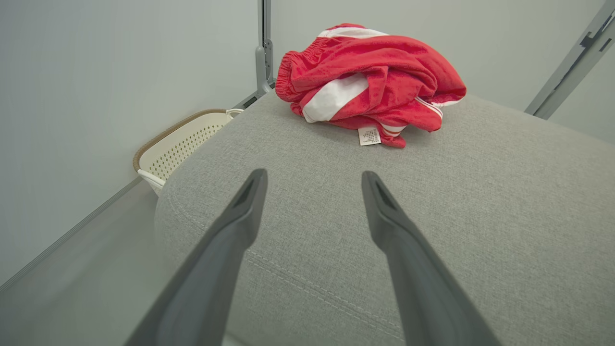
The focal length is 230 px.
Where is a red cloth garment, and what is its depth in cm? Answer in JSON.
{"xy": [368, 78], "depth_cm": 26.5}
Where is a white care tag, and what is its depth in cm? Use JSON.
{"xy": [368, 132], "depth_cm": 30.9}
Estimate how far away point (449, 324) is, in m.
0.050
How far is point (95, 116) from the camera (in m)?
0.422
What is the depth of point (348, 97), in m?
0.272
